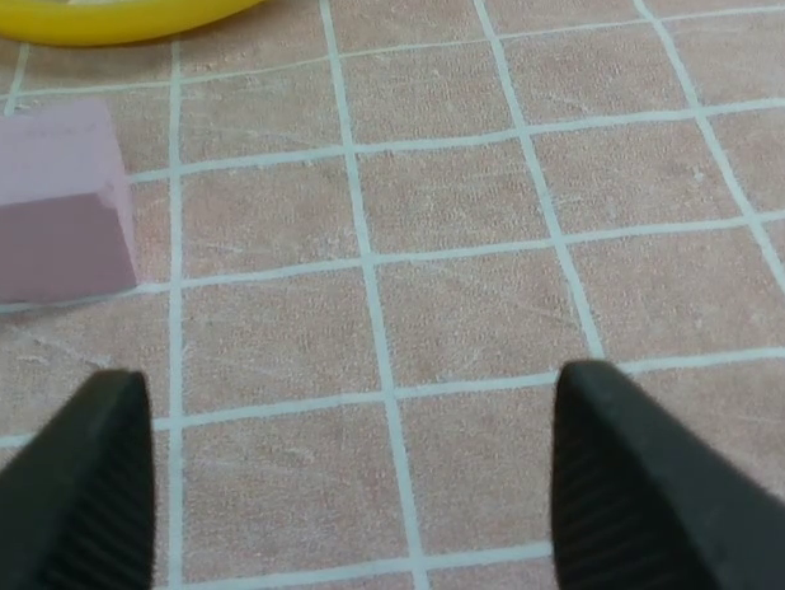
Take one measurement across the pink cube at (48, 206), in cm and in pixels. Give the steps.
Physical span ≈ 4.8 cm
Opposite edges: (28, 111), (69, 298)
Span in the image = sqrt((69 - 28)^2 + (298 - 111)^2) = 191 px
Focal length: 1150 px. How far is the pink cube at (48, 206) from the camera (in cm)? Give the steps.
Distance from the camera = focal length * physical span / span in the image = 1150 * 4.8 / 191 = 28.9 cm
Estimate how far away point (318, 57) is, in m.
0.352
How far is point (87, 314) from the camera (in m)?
0.285
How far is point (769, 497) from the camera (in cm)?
8.8
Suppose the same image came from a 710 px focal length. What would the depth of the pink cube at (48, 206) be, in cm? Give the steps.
Distance from the camera = focal length * physical span / span in the image = 710 * 4.8 / 191 = 17.8 cm
